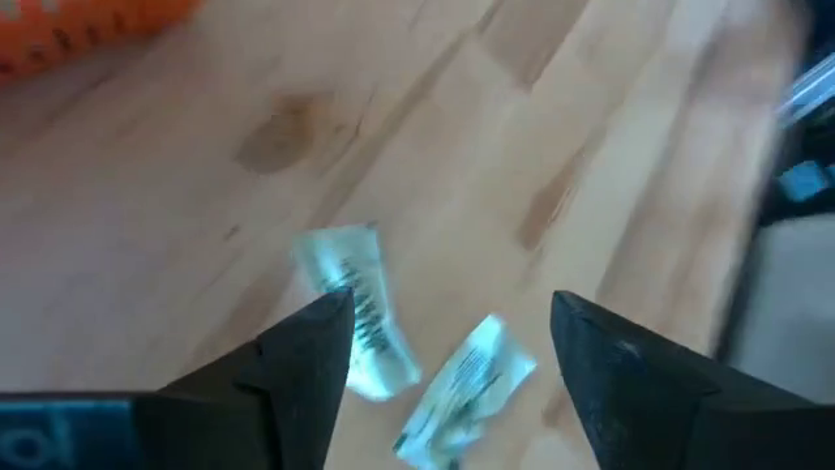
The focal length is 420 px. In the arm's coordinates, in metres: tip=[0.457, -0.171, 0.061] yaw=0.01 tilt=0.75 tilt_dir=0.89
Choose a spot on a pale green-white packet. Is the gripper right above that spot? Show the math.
Pale green-white packet: at (488, 367)
Spot straight below the gripper: (383, 316)
Error right in the picture: about 0.048 m
Error up in the picture: about -0.019 m
Picture right, in the arm's axes = (cos(yaw), sin(yaw)) = (cos(0.01), sin(0.01)) = (1.000, 0.010)
Picture up, in the arm's axes = (-sin(yaw), cos(yaw)) = (-0.010, 1.000)
Move = error right * picture right + error up * picture up = 0.048 * (1.000, 0.010) + (-0.019) * (-0.010, 1.000) = (0.048, -0.019) m
Goal = tip + move = (0.457, -0.171) + (0.048, -0.019) = (0.505, -0.190) m
Distance to move = sqrt(0.048^2 + (-0.019)^2) = 0.052 m
Lined up (within 0.02 m)? 0.052 >= 0.02, so no
